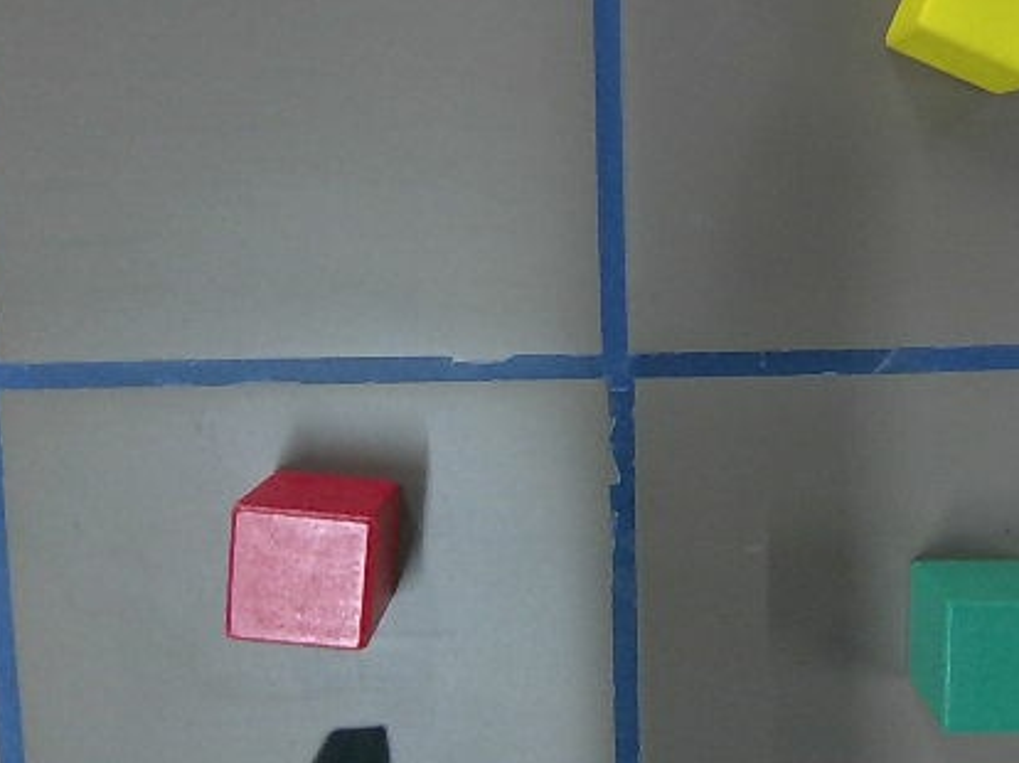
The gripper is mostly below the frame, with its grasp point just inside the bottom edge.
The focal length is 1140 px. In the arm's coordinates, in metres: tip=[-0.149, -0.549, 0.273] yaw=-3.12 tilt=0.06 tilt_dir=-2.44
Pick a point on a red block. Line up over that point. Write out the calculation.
Red block: pixel (316, 540)
Going straight down, the gripper lands at: (647, 430)
Offset right in the picture ≈ -0.116 m
Offset up in the picture ≈ -0.027 m
Picture right, in the arm's axes = (cos(yaw), sin(yaw)) = (cos(-3.12), sin(-3.12)) = (-1.000, -0.022)
Picture up, in the arm's axes = (-sin(yaw), cos(yaw)) = (0.022, -1.000)
Move = offset right × picture right + offset up × picture up = -0.116 × (-1.000, -0.022) + (-0.027) × (0.022, -1.000) = (0.115, 0.030) m
Target = tip + move = (-0.149, -0.549) + (0.115, 0.030) = (-0.034, -0.519) m
Length of the move = √(0.115² + 0.030²) = 0.119 m
Lined up before moving (within 0.02 m)? 0.119 ≥ 0.02, so no
